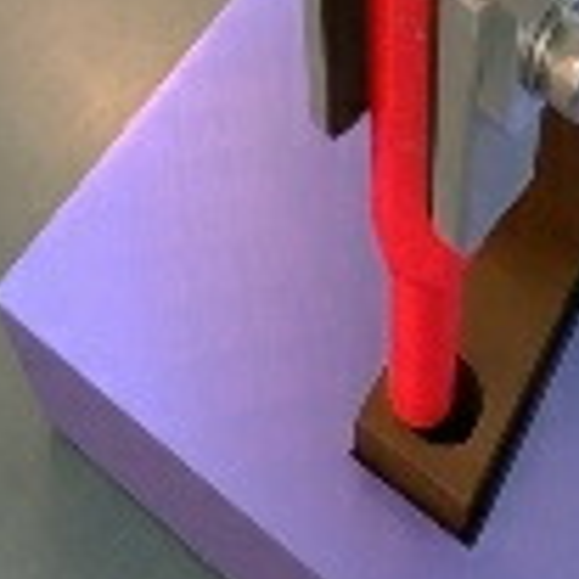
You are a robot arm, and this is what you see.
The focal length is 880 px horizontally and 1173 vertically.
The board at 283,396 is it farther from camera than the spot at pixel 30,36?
Nope.
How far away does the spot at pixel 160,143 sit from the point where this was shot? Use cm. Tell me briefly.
The depth of the spot at pixel 160,143 is 25.6 centimeters.
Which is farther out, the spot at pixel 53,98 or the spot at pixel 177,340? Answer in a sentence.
In terms of distance to the camera, between the spot at pixel 53,98 and the spot at pixel 177,340 the larger belongs to the spot at pixel 53,98.
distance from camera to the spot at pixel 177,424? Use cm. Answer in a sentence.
In this image, the depth of the spot at pixel 177,424 is roughly 21.5 centimeters.
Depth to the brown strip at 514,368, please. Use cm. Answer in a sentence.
The distance between the lens and the brown strip at 514,368 is 20.6 centimeters.
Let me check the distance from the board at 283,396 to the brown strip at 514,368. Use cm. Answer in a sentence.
Measured in 3D, the distance from the board at 283,396 to the brown strip at 514,368 is 5.6 centimeters.
